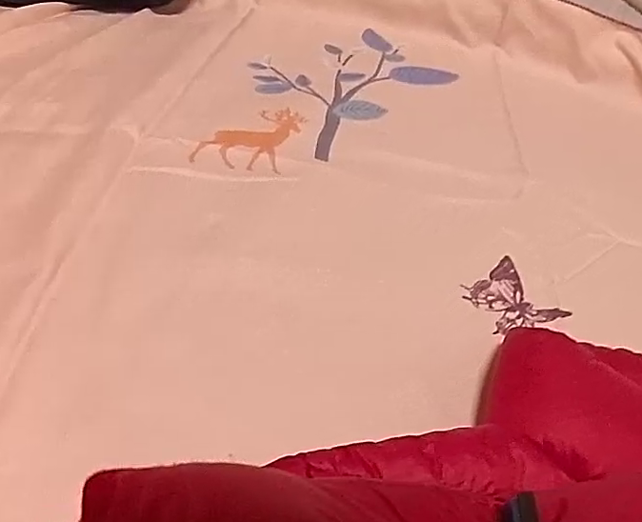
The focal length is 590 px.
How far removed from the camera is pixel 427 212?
13.04 inches

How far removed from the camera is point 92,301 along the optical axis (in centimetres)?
25.2

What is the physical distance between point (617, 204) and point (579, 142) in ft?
0.266

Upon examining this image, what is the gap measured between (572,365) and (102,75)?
0.377 metres

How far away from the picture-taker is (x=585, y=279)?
30.8 cm

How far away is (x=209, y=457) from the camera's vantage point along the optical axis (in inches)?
8.08

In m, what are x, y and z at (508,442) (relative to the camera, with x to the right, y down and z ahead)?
(0.061, 0.060, 0.180)

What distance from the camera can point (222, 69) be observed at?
0.433 metres

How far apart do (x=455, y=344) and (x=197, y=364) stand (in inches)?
4.58

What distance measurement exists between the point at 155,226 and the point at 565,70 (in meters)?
0.433

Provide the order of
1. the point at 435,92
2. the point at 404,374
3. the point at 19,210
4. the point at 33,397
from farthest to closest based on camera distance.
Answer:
the point at 435,92 → the point at 19,210 → the point at 404,374 → the point at 33,397

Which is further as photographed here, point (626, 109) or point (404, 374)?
point (626, 109)

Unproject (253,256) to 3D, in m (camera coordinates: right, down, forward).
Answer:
(-0.033, -0.003, 0.285)

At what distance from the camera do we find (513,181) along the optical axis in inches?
14.59

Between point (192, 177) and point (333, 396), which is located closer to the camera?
point (333, 396)

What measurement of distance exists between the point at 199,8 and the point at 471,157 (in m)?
0.325

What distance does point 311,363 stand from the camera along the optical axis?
24.3 cm

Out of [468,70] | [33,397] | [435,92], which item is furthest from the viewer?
[468,70]

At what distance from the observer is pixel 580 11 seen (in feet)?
1.694

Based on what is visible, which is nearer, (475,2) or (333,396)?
(333,396)

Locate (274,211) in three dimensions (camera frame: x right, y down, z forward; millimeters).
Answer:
(-25, -26, 313)

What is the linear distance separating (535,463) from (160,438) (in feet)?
0.446

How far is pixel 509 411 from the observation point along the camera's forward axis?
0.198 meters
